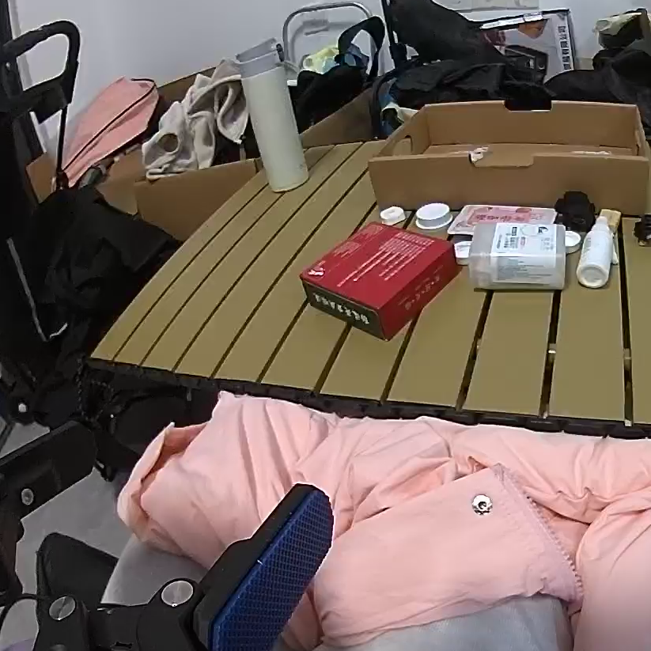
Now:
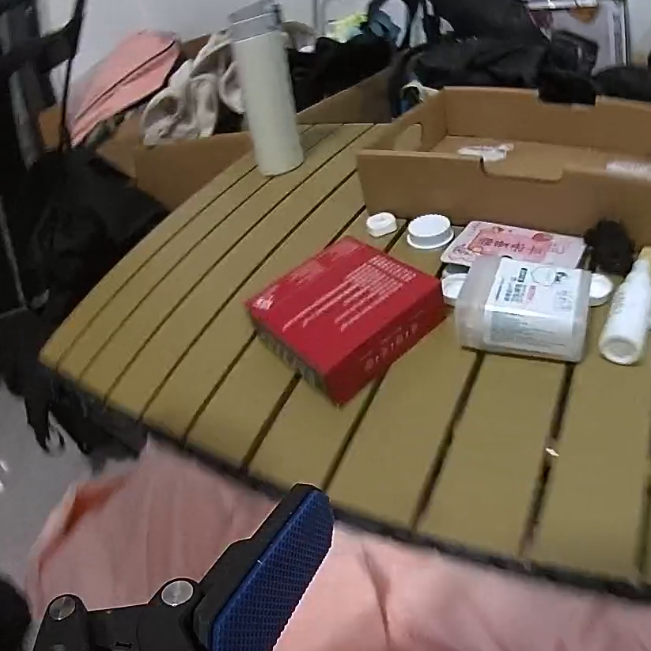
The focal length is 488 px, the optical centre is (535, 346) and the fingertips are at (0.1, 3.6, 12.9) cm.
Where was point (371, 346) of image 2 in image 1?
[408, 291]
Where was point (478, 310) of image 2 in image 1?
[486, 257]
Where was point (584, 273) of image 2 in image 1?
[559, 226]
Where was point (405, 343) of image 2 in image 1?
[432, 290]
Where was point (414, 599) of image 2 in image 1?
[468, 444]
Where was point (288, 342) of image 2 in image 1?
[342, 296]
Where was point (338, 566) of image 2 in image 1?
[410, 428]
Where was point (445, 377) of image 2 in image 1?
[465, 312]
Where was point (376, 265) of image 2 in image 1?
[401, 238]
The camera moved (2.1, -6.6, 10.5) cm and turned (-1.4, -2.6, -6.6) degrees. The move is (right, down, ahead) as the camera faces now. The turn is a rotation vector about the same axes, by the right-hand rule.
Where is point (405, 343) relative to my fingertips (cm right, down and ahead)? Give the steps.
Match in image 1: (432, 290)
Lens distortion: small
Corrected for the turn = (432, 290) rotated by (1.4, 2.6, 6.6) degrees = (462, 268)
Parallax in y = 268 - 343 = -75 px
Pixels from centre = 268 - 346 = -78 px
Depth = (focal length * move down - pixels from centre * move ahead) / parallax = (488 * (-6.6) - (-78) * 10.5) / (-75) = (-3220.8 - (-819)) / (-75) = -2401.8 / (-75) = 32.0 cm
Right of the camera: about -8.8 cm
Down from the camera: about -0.2 cm
From the fingertips = (right, down, depth) - fingertips = (-8.8, -0.2, 32.0) - (0.1, 3.6, 12.9) = (-8.9, -3.8, 19.1) cm
Would the fingertips close on that exact spot? no
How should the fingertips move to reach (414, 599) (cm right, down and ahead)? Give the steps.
Match in image 1: (468, 444)
Lens distortion: too large to triangulate
Estimated depth: about 19.2 cm
Right of the camera: about -5.4 cm
Down from the camera: about 11.3 cm
From the fingertips = (right, down, depth) - fingertips = (-5.4, 11.3, 19.2) - (0.1, 3.6, 12.9) = (-5.5, 7.7, 6.3) cm
Would the fingertips close on that exact spot? no
